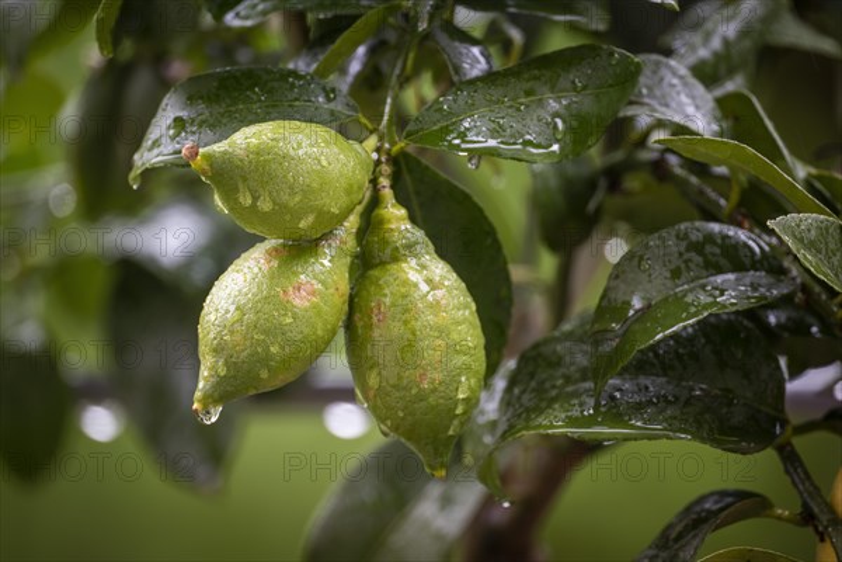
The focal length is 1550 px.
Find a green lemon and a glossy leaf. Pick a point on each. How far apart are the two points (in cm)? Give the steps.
Green lemon: pixel (413, 339), depth ≈ 42.5 cm
Glossy leaf: pixel (651, 391), depth ≈ 48.8 cm
Offset in the image plane ≈ 7.7 cm
Depth offset = 48.8 - 42.5 = 6.3 cm
Distance = √(offset in the image plane² + depth offset²) = √(7.7² + 6.3²) = 9.9 cm
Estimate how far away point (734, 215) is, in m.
0.550
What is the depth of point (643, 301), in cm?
47.1
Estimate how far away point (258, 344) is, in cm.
41.9
